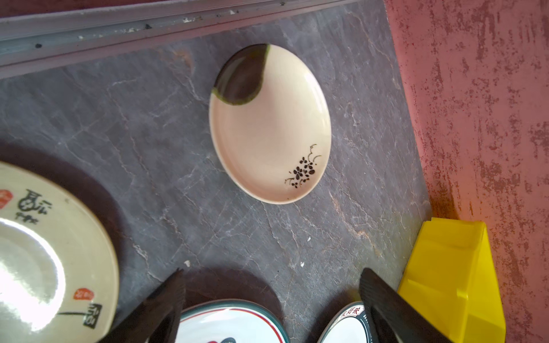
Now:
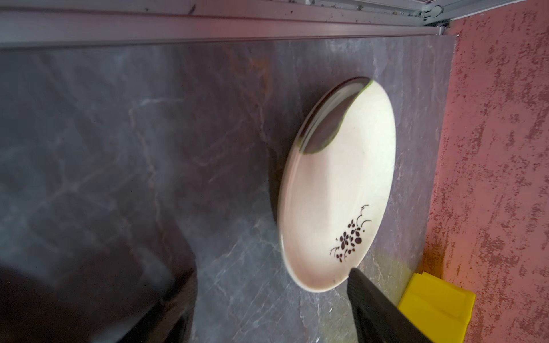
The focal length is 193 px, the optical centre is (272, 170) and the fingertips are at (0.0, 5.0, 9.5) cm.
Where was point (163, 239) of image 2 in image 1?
[140, 160]
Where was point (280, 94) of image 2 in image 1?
[202, 69]
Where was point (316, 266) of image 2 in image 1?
[270, 189]
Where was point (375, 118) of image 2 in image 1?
[293, 73]
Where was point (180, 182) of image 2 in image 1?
[144, 126]
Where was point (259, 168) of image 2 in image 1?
[199, 118]
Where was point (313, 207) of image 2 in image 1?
[255, 145]
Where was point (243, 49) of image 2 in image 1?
[167, 47]
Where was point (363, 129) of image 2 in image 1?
[286, 83]
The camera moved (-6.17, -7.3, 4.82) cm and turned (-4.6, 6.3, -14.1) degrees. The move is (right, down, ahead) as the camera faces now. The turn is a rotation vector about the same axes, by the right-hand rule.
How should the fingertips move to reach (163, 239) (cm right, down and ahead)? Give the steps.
Same point in image 1: (140, 160)
Lens distortion: small
With the camera's turn undone = (140, 160) rotated by (4.6, -6.3, 14.1) degrees = (113, 105)
Disparity in y = 105 - 239 = -134 px
Pixels from centre = 105 - 170 = -65 px
Depth = (focal length × move down - pixels from centre × move ahead) / disparity = (193 × (-7.3) - (-65) × 4.82) / (-134) = (-1408.9 - (-313.3)) / (-134) = -1095.6 / (-134) = 8.2 cm
Right of the camera ≈ -4.6 cm
Down from the camera ≈ 2.7 cm
Offset = (right, down, depth) - fingertips = (-4.6, 2.7, 8.2) - (0.0, 5.0, 9.5) = (-4.6, -2.3, -1.3) cm
If I closed now, would that point be between the fingertips? no
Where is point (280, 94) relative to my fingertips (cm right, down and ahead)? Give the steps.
Same point in image 1: (202, 69)
Lens distortion: small
With the camera's turn undone = (202, 69) rotated by (4.6, -6.3, 14.1) degrees = (205, 25)
Disparity in x = 205 - 280 = -75 px
Pixels from centre = 205 - 272 = -67 px
Depth = (focal length × move right - pixels from centre × move ahead) / disparity = (193 × (-6.17) - (-67) × 4.82) / (-75) = (-1190.81 - (-322.94)) / (-75) = -867.87 / (-75) = 11.6 cm
Right of the camera ≈ 0.5 cm
Down from the camera ≈ -4.2 cm
Offset = (right, down, depth) - fingertips = (0.5, -4.2, 11.6) - (0.0, 5.0, 9.5) = (0.5, -9.2, 2.1) cm
If I closed now, would that point be between the fingertips? no
